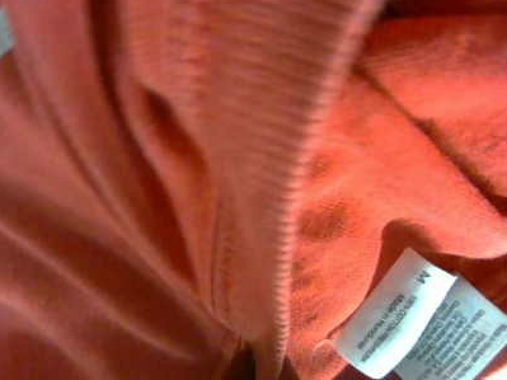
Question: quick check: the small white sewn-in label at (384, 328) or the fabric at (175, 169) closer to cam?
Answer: The fabric

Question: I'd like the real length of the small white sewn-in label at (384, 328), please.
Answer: Approx. 3 cm

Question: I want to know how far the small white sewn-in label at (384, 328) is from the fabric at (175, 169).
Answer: Approx. 7 cm

